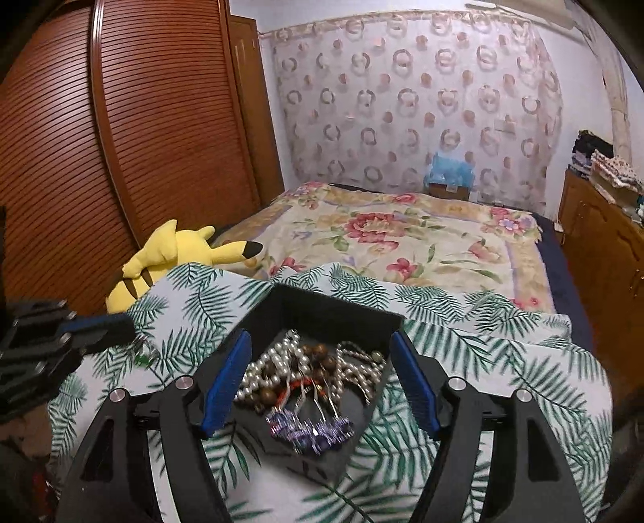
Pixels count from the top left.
what depth is point [468, 276] at
Use metres. Roughly is fine. approx. 0.69 meters
how much further back is point [339, 135] compared to point [306, 387]
Use metres. Roughly is fine. approx. 1.63 meters
Say the depth of point [172, 161]. Use metres. Roughly is fine. approx. 0.82 meters
From this vantage point, how far off is point [349, 388]? Use metres. Roughly is fine. approx. 0.20 meters
In terms of distance from the camera, by what margin does point [202, 261] exceed point [312, 324]? Use metres. Roughly is fine. approx. 0.44 meters
Length of the straight line joining point [312, 324] and point [349, 388]? Use metres. Roughly is fine. approx. 0.07 meters
